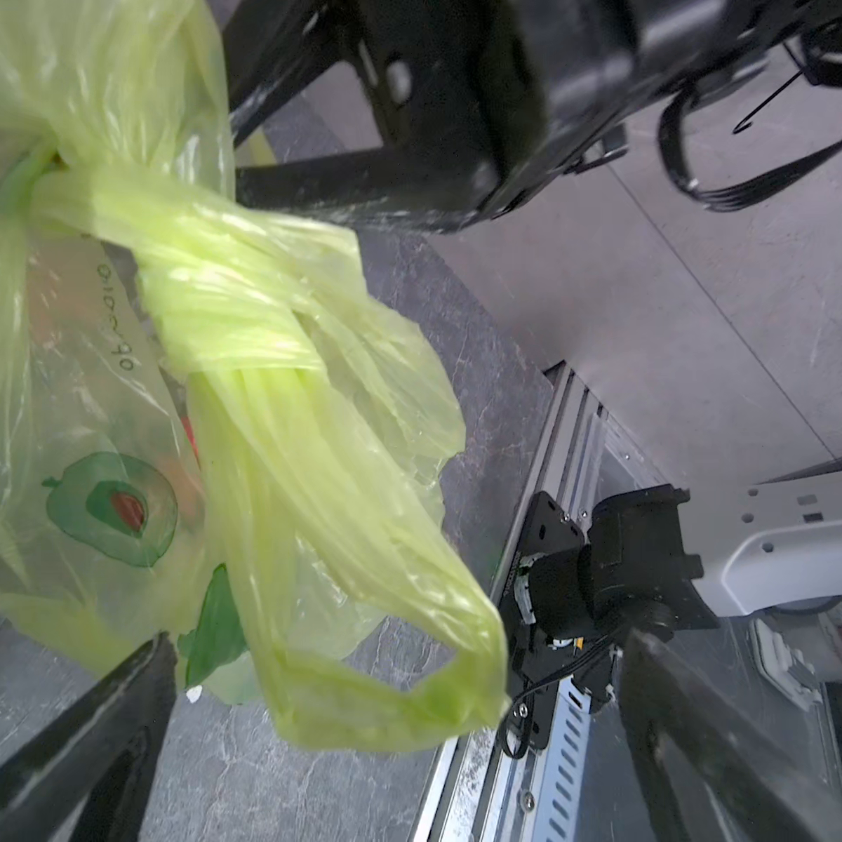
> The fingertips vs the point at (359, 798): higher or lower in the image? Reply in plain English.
The fingertips are higher in the image.
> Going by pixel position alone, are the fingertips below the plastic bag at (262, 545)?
Yes.
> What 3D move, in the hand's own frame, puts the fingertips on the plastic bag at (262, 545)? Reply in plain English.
The move is 2.8 centimetres left, 2.1 centimetres up and 1.0 centimetres forward.
